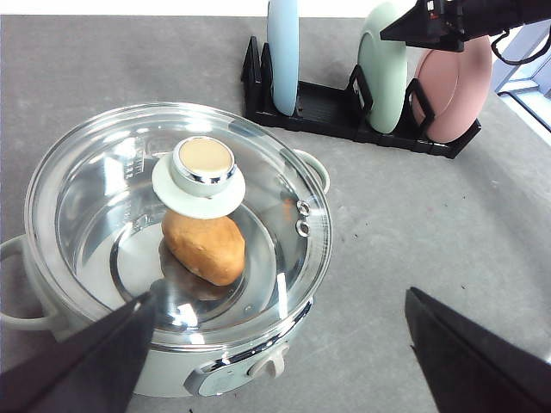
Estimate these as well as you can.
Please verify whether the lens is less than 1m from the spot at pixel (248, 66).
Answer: yes
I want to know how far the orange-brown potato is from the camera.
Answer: 0.352m
